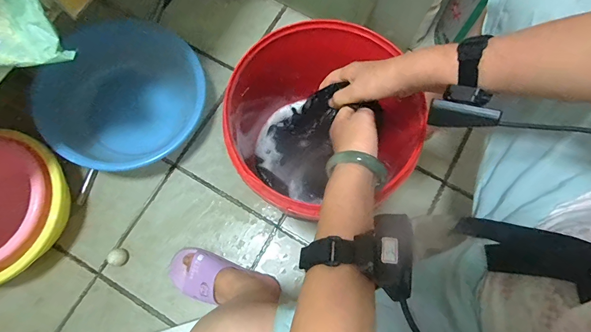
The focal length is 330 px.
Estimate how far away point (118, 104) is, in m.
0.736
